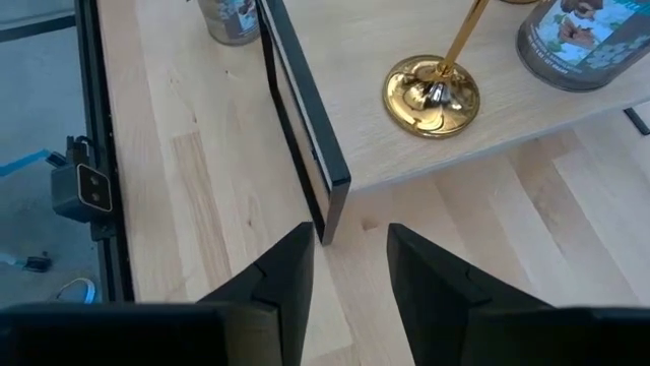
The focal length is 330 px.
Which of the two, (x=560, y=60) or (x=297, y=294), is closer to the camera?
(x=297, y=294)

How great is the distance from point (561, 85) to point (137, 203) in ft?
1.30

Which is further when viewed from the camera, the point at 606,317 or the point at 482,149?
the point at 482,149

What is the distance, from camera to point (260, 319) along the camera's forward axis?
47 mm

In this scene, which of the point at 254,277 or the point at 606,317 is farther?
the point at 254,277

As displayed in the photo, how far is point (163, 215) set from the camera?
0.35 metres

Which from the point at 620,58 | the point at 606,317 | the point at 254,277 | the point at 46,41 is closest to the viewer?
the point at 606,317

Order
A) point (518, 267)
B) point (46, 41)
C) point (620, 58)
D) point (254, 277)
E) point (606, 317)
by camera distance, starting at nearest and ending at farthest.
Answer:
point (606, 317), point (254, 277), point (620, 58), point (518, 267), point (46, 41)

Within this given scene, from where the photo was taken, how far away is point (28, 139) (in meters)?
1.27

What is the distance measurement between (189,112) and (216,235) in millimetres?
157

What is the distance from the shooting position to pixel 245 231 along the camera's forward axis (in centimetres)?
34.4

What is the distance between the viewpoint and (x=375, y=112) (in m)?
0.23

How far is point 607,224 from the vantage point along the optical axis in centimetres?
35.0

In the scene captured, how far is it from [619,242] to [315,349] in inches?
13.10

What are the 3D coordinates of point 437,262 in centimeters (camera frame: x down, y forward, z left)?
(1.9, 7.7, -2.6)

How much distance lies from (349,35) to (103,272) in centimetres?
32.2

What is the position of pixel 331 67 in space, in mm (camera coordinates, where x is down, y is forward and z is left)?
(-84, 243, -5)

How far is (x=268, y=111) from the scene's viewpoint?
1.304 ft

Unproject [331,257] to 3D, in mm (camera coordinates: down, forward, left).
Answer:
(76, 334, -7)

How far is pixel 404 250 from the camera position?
8.9 centimetres

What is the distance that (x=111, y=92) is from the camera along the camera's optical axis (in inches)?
16.00

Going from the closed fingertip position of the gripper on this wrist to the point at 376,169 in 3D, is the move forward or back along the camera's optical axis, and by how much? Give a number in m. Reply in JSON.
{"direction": "forward", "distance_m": 0.101}

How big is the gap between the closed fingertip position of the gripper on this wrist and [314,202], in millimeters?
247

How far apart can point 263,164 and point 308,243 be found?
29.3 centimetres

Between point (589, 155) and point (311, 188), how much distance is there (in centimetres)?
32.7

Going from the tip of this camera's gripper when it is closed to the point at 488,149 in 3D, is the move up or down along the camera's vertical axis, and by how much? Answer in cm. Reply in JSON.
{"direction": "up", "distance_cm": 4.0}

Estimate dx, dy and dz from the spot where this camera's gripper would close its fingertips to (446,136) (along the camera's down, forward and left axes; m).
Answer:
(-0.048, 0.106, -0.069)
